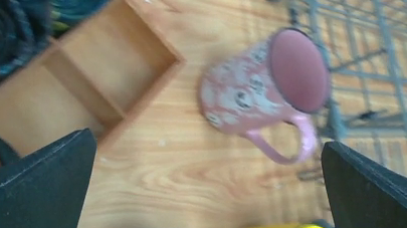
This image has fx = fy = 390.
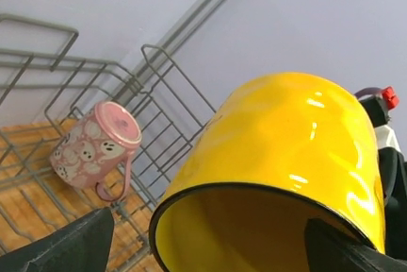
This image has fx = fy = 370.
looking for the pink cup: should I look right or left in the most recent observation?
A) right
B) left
B)
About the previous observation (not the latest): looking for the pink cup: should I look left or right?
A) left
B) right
B)
